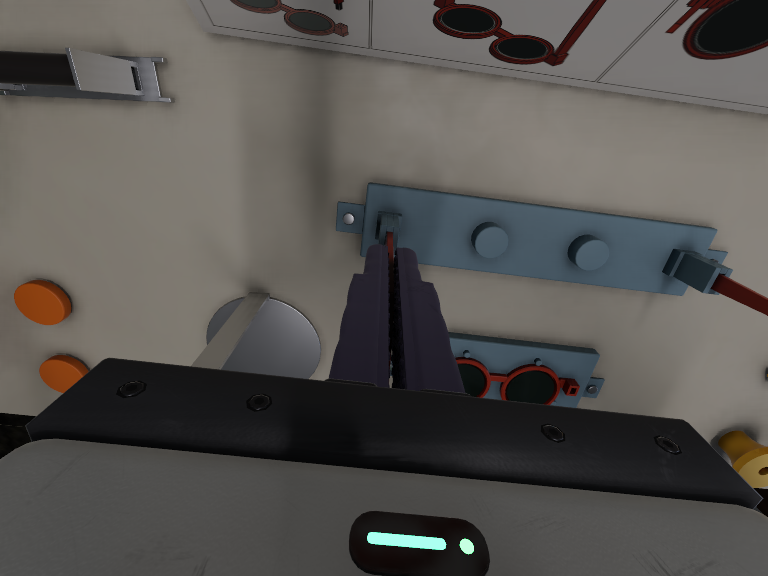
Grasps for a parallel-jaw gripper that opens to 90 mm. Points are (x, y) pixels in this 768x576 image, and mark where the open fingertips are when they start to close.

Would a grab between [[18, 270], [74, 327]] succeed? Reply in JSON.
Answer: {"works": true}

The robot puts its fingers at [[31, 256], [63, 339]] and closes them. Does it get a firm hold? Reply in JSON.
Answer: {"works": true}

